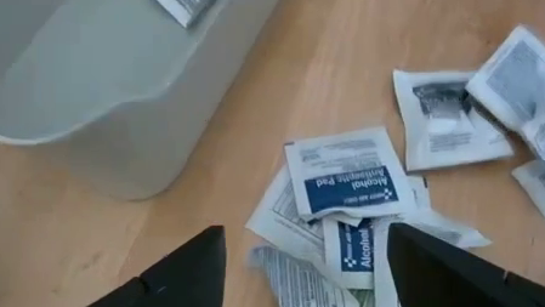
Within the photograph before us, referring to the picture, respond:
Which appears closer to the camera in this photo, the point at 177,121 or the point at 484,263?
the point at 484,263

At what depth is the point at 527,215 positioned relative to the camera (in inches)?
6.61

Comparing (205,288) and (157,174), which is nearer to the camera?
(205,288)

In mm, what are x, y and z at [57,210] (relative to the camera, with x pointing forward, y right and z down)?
(188, -105, 28)

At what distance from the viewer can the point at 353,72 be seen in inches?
8.10

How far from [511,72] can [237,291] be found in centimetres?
16.2

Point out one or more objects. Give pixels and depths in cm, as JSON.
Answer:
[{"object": "blue-printed pad packet", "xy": [347, 177], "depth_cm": 17.3}]

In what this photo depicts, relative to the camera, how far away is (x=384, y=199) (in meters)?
0.165

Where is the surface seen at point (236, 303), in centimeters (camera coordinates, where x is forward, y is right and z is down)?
(16.3, -1.5, 6.4)

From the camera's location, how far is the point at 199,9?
0.227 meters

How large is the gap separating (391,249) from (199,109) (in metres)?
0.106

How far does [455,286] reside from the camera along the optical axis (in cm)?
7.4

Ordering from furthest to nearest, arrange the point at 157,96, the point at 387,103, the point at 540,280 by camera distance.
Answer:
the point at 387,103
the point at 540,280
the point at 157,96

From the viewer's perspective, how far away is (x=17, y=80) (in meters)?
0.218

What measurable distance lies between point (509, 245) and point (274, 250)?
0.323 ft

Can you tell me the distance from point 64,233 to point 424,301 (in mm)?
164

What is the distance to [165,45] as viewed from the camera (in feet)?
0.722

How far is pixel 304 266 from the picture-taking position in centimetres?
15.8
